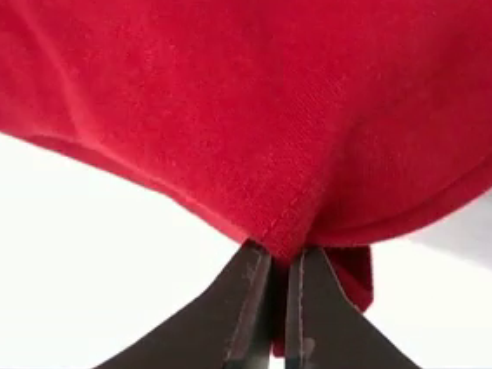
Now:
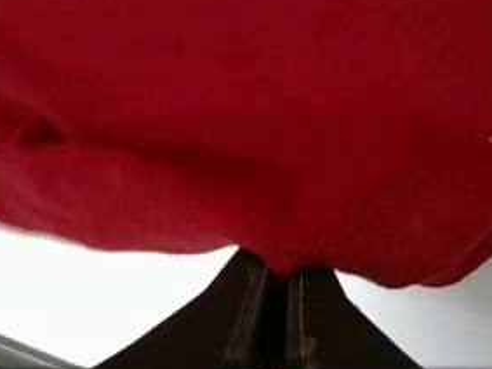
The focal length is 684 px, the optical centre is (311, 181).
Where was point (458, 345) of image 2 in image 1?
out of view
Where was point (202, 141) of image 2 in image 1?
hidden
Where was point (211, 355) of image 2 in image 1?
on the gripper
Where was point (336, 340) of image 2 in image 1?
on the gripper
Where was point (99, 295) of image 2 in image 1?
out of view
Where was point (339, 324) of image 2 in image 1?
on the gripper
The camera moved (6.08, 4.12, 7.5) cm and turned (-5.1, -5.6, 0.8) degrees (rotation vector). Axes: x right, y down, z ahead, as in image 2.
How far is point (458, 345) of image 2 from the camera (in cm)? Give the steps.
In image 1: out of view, so can't triangulate
Depth by eye ≈ 22.3 cm
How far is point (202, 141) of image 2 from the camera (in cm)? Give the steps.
In image 1: hidden, so can't triangulate
Depth by eye ≈ 21.5 cm
